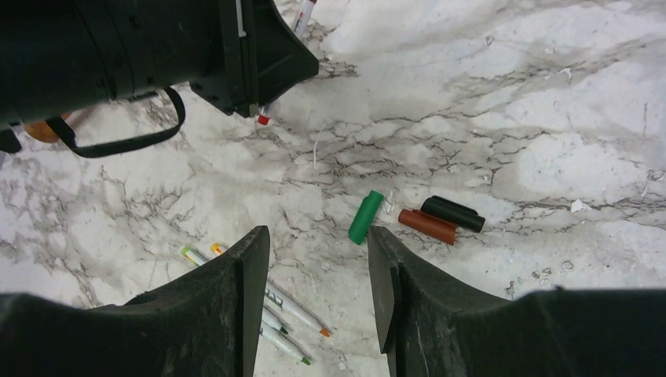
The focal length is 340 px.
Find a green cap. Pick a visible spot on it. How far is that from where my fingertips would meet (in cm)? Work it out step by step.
Where the fingertips would meet: pixel (319, 233), depth ≈ 14.9 cm
Green cap: pixel (371, 203), depth ≈ 25.6 cm
Forward = object depth - fingertip depth = 25.6 - 14.9 = 10.7 cm
Right of the fingertips ≈ 3.3 cm
Down from the fingertips ≈ -0.9 cm
Distance = √(forward² + right² + down²) = √(10.7² + 3.3² + (-0.9)²) = 11.2 cm
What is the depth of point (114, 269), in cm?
37.4
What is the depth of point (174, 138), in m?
0.372
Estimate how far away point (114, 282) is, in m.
0.370
